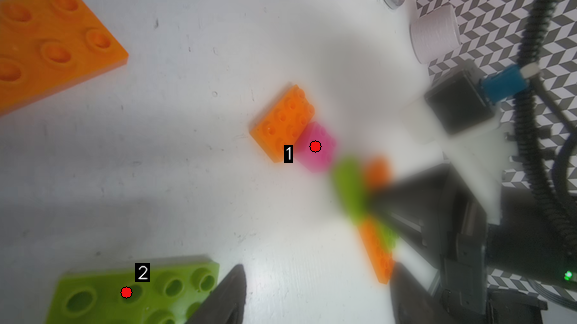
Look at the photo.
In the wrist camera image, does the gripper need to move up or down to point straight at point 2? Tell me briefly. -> Down, as the camera sees it.
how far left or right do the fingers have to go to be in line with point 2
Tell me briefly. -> 8 cm to the left to line up with point 2.
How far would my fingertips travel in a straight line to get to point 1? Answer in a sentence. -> Point 1 is 10 cm away.
